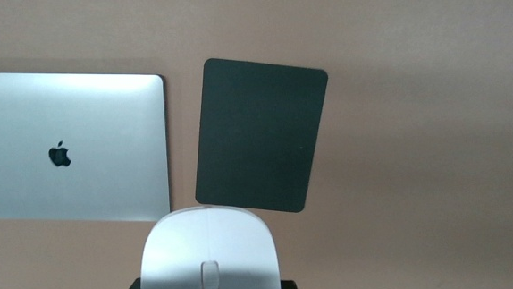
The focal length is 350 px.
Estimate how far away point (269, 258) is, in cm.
14.4
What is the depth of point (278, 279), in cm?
14.4
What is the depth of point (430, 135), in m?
0.487
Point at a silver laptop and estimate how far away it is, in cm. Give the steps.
Pixel: (47, 145)
Edges: (57, 218), (59, 74)
Apparent span = sqrt((59 - 57)^2 + (218 - 74)^2) = 144 px
Physical span ≈ 21.2 cm
Distance = focal length * physical span / apparent span = 350 * 21.2 / 144 = 51.5 cm
